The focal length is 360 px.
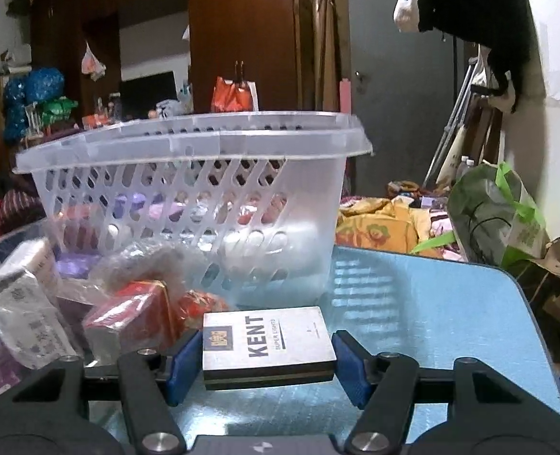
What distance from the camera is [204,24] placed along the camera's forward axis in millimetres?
2206

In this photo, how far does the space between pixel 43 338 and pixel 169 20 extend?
324.7 centimetres

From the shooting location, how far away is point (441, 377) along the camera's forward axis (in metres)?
0.082

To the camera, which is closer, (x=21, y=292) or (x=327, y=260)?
(x=21, y=292)

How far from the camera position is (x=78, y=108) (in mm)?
2709

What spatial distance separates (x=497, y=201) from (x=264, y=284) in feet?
2.427

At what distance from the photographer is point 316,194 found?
0.220m

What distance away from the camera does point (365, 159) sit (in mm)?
2551

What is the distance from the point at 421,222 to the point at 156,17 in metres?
2.897

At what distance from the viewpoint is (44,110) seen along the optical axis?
8.144 ft

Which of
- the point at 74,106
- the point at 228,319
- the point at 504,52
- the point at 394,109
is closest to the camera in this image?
the point at 228,319

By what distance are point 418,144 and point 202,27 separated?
175.2 cm

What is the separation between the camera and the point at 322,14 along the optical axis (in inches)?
91.41

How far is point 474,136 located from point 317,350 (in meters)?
1.671

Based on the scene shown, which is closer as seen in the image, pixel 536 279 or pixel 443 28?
pixel 536 279

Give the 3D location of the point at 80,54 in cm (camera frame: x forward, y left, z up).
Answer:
(253.8, 173.6, 157.2)

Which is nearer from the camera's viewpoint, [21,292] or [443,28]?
[21,292]

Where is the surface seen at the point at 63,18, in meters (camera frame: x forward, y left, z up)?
(2.436, 1.963, 1.982)

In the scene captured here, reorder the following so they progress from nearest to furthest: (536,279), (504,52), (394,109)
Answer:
(536,279), (504,52), (394,109)

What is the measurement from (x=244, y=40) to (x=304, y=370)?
246.8cm

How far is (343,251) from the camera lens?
1.136 feet

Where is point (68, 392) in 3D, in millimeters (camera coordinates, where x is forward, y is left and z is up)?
(65, 49, -37)

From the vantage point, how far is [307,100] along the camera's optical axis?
7.797 feet
